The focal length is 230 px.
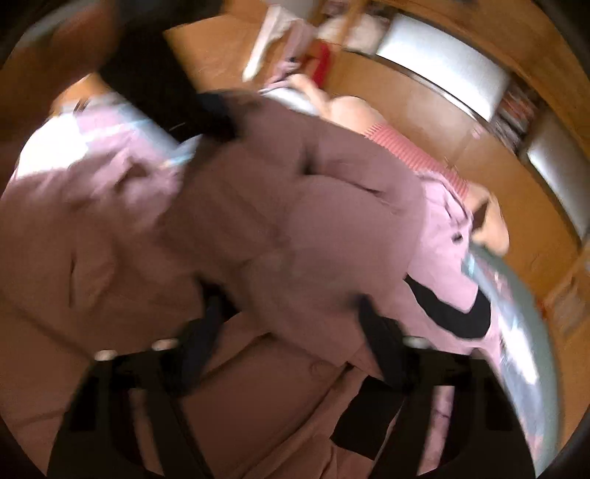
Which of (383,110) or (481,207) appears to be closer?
(481,207)

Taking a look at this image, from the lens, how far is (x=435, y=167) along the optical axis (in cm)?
78.2

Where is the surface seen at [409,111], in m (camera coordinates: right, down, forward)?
(0.604, -0.665, 0.925)

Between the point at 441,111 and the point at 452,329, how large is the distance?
111.4cm

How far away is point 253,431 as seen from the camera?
0.089 m

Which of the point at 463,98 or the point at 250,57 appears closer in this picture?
the point at 250,57

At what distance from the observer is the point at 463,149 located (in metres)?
0.834

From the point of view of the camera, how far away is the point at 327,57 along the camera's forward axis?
2.915 feet

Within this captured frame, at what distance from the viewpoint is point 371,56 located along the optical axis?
0.900 meters

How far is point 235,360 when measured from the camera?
0.116 m

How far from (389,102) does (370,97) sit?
111 millimetres

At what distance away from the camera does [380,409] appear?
119 mm

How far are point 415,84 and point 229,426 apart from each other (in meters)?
1.350

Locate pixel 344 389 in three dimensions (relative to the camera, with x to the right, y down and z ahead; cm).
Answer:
(3.5, 10.1, 12.6)

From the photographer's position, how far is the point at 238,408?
0.096 meters

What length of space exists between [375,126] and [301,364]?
0.977m

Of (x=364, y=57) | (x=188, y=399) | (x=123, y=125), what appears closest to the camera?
(x=188, y=399)
